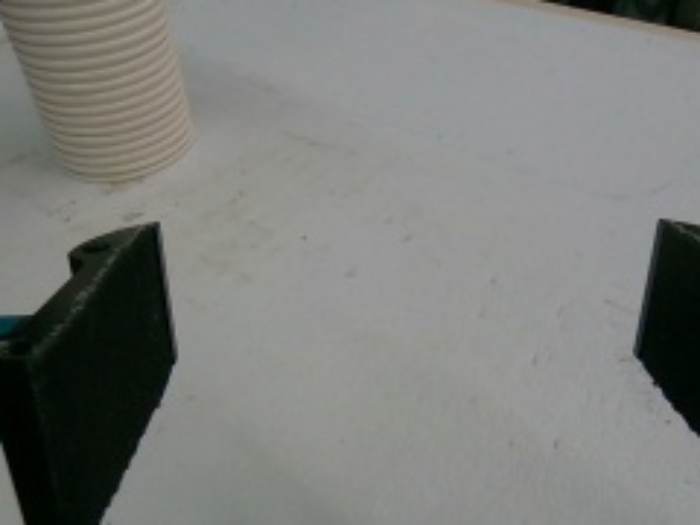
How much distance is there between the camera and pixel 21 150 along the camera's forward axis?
0.348 metres

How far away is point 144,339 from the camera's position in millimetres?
101

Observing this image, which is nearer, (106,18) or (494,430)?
(494,430)

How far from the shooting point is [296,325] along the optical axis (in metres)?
0.234

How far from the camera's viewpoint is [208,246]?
274 millimetres

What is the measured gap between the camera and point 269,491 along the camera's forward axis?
182 mm

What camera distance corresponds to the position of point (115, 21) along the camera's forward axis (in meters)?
0.278

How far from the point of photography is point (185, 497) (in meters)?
0.183

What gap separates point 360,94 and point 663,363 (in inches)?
11.80

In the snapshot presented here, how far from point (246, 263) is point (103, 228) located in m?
0.074

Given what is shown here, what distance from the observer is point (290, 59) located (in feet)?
1.385

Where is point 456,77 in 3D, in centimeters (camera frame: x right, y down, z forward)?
(6.4, -11.2, 38.9)

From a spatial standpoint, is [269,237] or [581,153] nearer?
[269,237]

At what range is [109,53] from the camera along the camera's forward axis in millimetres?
283

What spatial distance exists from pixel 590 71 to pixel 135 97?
0.263 metres

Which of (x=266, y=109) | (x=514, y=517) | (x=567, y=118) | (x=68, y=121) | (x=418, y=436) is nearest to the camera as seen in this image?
(x=514, y=517)

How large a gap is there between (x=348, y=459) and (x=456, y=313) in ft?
0.239

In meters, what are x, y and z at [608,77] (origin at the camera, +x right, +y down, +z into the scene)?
(0.153, -0.109, 0.378)

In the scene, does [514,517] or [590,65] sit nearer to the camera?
[514,517]

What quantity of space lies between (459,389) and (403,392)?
0.018 meters

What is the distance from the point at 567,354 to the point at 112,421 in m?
0.169

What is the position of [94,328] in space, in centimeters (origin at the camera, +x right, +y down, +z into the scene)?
(-3.4, 0.9, 8.3)

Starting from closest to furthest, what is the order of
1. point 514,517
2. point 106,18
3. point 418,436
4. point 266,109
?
point 514,517
point 418,436
point 106,18
point 266,109
